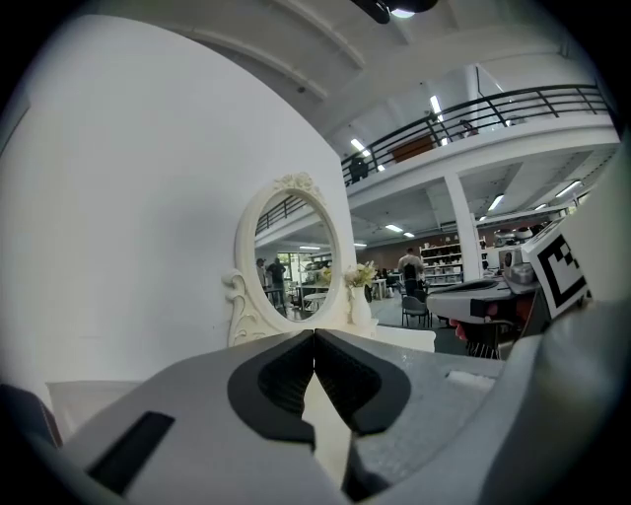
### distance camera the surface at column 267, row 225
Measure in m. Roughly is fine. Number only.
0.56

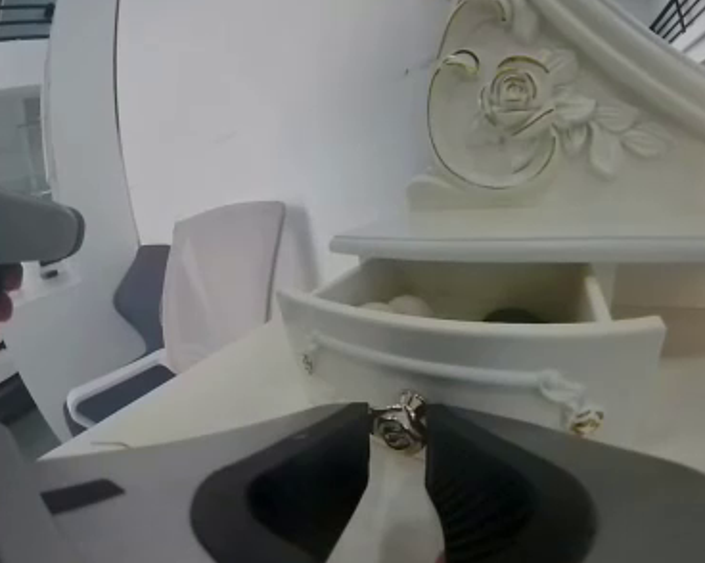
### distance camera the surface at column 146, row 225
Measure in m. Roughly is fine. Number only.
0.89

